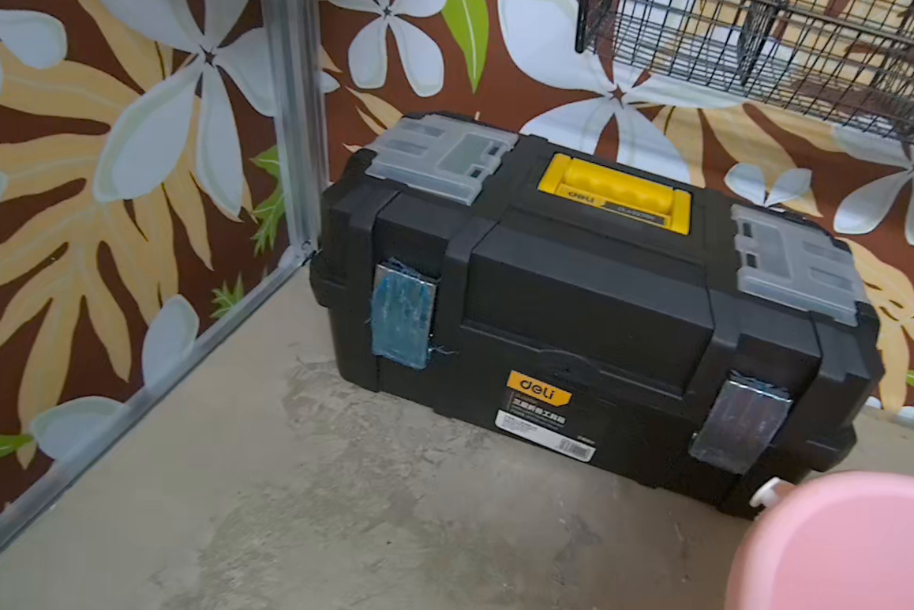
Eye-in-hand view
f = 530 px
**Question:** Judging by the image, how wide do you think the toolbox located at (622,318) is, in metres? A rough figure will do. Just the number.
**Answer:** 0.23

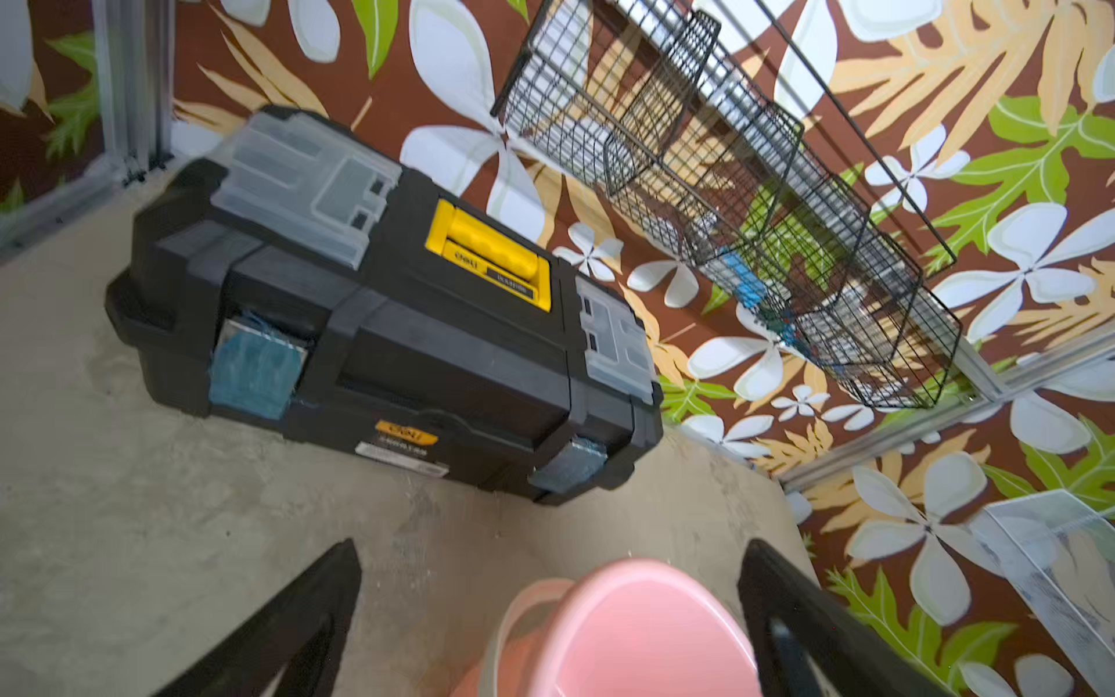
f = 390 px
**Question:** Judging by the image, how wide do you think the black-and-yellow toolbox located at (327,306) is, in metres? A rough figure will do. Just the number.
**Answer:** 0.24

